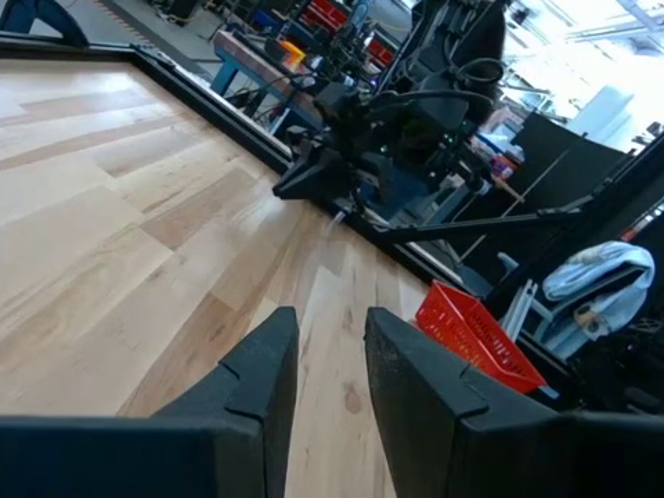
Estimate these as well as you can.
The point at (234,49) or the point at (280,381): which one is nearer the camera?
=> the point at (280,381)
Identify the one closer to the camera: the point at (406,259) or the point at (137,231).
=> the point at (137,231)
Measure the straight-line distance from the point at (406,259) to the point at (280,381).
=> 71.0cm
what depth is the point at (584,372) at
=> 85.7cm
For this image, is the point at (125,367) less than 60cm away from the camera? Return a boolean.
=> true
